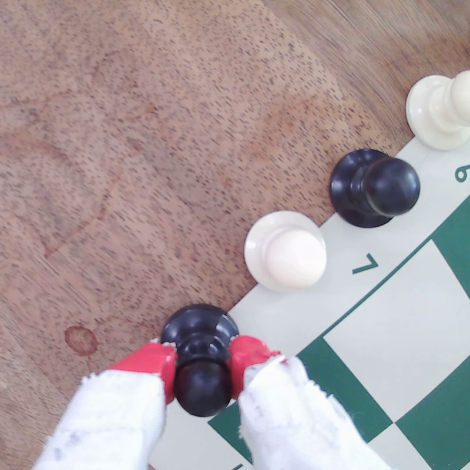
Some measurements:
Q: If the white pawn at pixel (283, 243) had been mistakenly moved to exactly where the small black pawn at pixel (373, 185) is, which way would it need to go back in the image, left or right?
A: Left
Q: Which piece, right or left, would the small black pawn at pixel (373, 185) land in if the picture were sliced top to bottom at a point between the white pawn at pixel (283, 243) and the small black pawn at pixel (373, 185)?
A: Right
